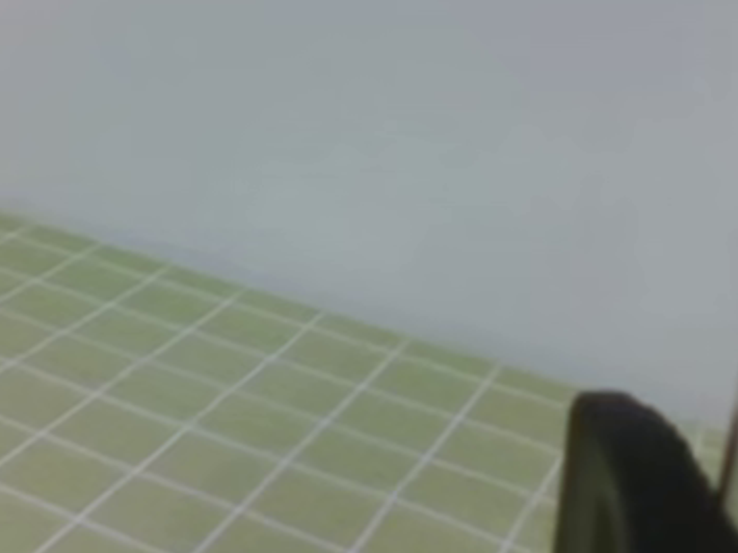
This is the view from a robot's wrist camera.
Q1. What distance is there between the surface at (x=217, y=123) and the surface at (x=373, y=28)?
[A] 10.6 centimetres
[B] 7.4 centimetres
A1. A

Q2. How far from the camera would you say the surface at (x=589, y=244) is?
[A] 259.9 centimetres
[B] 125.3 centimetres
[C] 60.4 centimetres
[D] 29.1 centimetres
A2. C

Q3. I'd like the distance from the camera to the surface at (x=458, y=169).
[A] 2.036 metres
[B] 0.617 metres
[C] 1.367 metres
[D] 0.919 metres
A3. B

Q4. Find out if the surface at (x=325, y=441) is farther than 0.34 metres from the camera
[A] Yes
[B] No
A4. A

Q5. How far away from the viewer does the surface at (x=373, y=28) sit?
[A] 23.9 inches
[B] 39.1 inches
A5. A

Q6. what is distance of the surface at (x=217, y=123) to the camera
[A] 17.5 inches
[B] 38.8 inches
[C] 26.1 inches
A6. C

